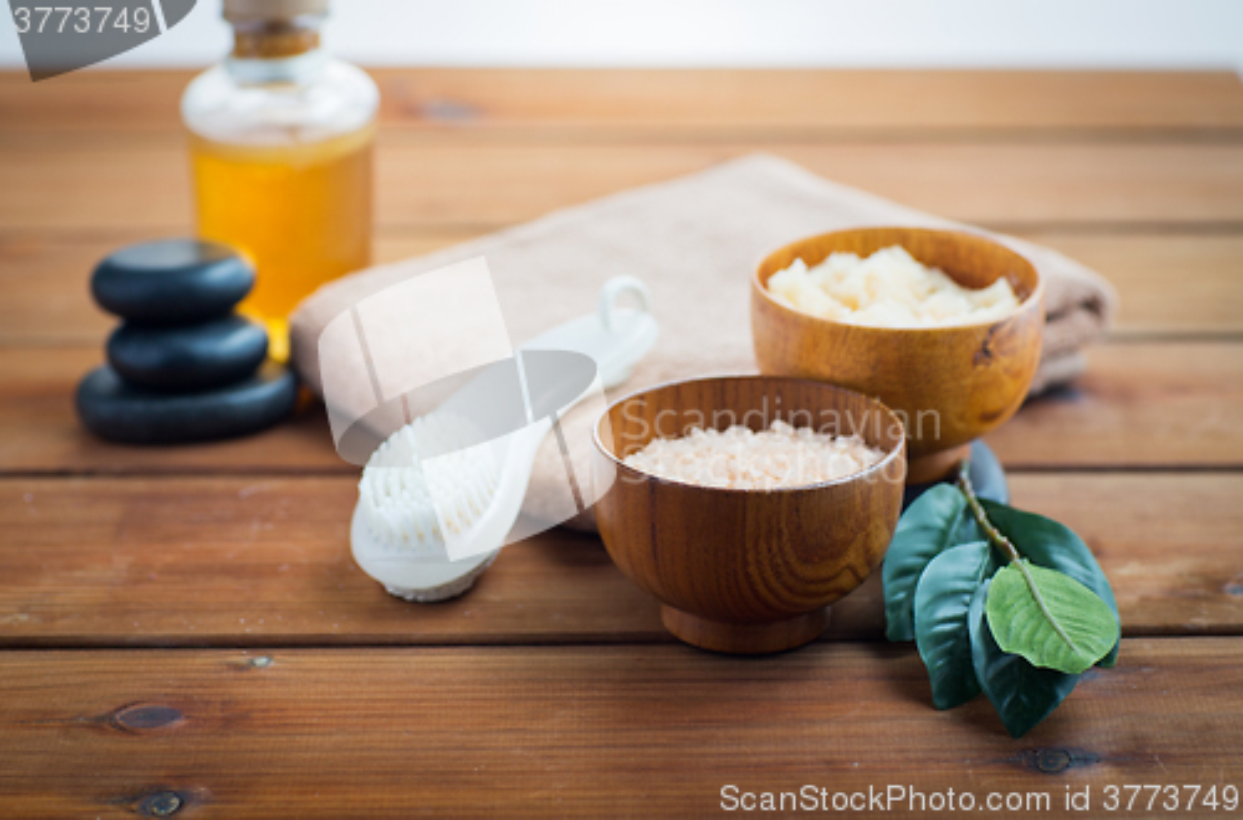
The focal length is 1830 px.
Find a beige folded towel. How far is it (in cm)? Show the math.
Position in the image: (687, 274)
Opposite edges: (292, 319), (1105, 282)
Apparent span = √((1105 - 292)² + (319 - 282)²) = 814 px
Real span ≈ 39.9 cm
Distance = focal length · real span / apparent span = 1830 · 39.9 / 814 = 89.7 cm
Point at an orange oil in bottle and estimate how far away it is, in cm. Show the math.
Position in the image: (287, 214)
Opposite edges: (279, 145), (287, 356)
Apparent span = √((287 - 279)² + (356 - 145)²) = 211 px
Real span ≈ 9.9 cm
Distance = focal length · real span / apparent span = 1830 · 9.9 / 211 = 85.9 cm
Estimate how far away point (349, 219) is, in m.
0.872
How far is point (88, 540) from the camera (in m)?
0.726
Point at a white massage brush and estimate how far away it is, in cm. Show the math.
Position in the image: (476, 475)
Opposite edges: (371, 575), (645, 287)
Apparent span = √((645 - 371)² + (575 - 287)²) = 398 px
Real span ≈ 14.7 cm
Distance = focal length · real span / apparent span = 1830 · 14.7 / 398 = 67.6 cm
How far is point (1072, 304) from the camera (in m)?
0.839
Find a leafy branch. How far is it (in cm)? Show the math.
Position in the image: (998, 602)
Opposite edges: (903, 515), (1077, 679)
Apparent span = √((1077 - 903)² + (679 - 515)²) = 239 px
Real span ≈ 8.3 cm
Distance = focal length · real span / apparent span = 1830 · 8.3 / 239 = 63.6 cm
